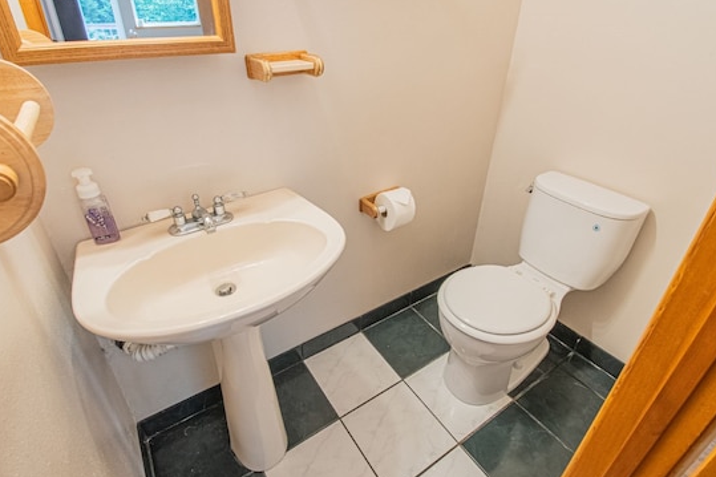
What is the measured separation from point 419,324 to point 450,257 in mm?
406

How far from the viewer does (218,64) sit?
3.06ft

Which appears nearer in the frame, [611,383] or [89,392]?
[89,392]

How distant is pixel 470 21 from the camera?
134 centimetres

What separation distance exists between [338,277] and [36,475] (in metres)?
1.11

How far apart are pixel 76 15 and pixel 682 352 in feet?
3.68

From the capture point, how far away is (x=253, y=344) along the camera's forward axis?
1048 mm

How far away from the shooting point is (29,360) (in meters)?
0.58

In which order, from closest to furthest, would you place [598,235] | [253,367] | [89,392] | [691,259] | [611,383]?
[691,259], [89,392], [253,367], [598,235], [611,383]

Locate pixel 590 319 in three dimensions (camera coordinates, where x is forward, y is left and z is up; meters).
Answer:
(1.60, -0.98, -0.34)

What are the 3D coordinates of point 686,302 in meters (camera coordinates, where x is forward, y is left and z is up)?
(0.38, -0.33, -0.06)

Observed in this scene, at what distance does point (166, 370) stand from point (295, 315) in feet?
1.59

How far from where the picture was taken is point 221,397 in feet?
4.73

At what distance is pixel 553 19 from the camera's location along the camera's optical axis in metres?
1.37

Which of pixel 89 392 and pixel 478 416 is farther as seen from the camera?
pixel 478 416

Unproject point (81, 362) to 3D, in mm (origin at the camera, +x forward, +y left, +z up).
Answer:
(877, 661, -294)

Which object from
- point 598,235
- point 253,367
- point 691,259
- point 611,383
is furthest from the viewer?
point 611,383

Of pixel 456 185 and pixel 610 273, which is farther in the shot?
pixel 456 185

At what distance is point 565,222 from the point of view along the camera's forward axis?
4.49 feet

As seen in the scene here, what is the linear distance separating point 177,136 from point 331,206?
58 cm

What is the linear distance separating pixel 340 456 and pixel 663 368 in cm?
114

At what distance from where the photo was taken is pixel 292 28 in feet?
3.27

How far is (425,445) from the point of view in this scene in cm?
134
